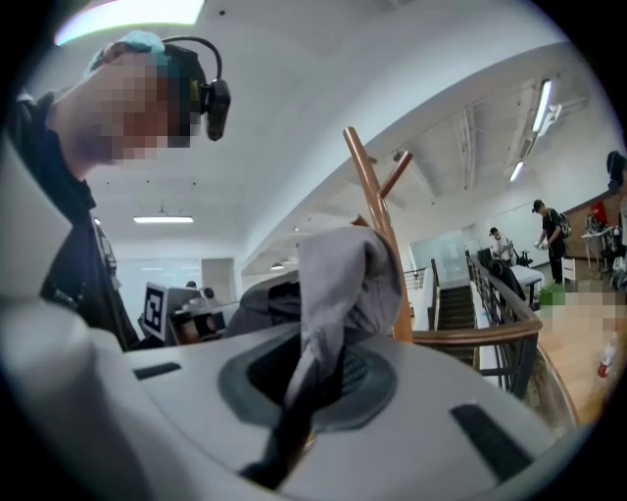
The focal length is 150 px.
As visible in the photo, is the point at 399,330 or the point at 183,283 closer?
the point at 399,330

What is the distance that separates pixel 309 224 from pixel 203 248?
3.322 m

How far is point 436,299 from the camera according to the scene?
12.592ft

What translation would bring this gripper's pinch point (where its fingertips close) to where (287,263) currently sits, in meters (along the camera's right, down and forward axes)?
(-1.238, 0.574, 6.840)

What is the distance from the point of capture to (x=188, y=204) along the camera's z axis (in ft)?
9.743

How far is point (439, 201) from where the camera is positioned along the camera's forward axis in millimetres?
4275

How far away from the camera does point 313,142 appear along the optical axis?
4.313ft

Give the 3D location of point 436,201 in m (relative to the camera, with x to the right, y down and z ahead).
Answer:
(4.480, -1.812, 4.315)

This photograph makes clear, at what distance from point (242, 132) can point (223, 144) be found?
41.1cm

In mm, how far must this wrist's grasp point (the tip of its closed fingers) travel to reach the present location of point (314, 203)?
1510

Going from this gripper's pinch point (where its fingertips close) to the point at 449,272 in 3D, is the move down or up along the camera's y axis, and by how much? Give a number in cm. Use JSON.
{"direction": "down", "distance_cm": 87.9}

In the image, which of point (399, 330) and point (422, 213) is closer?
point (399, 330)

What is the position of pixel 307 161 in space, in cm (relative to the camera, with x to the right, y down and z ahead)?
(-6.7, -91.6, 138.4)

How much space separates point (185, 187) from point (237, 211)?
5.037 ft

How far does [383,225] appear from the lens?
0.249 meters

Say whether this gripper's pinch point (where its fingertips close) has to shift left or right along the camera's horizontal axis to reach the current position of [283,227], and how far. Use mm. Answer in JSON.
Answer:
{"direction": "left", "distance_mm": 415}

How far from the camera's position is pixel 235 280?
3.761 metres

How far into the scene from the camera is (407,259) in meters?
6.129

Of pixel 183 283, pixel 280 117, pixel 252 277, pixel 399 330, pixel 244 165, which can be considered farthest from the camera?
pixel 252 277

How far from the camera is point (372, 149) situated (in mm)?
844

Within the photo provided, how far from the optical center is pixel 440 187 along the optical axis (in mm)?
3801

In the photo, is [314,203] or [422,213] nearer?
[314,203]

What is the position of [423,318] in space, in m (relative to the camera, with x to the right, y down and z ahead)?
(2.977, 1.840, 3.236)

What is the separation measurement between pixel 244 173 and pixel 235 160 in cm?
38.0

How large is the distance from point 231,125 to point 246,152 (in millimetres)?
582

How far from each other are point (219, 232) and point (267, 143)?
269.3 cm

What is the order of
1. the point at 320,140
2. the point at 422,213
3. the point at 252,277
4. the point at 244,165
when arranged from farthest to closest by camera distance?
1. the point at 252,277
2. the point at 422,213
3. the point at 244,165
4. the point at 320,140
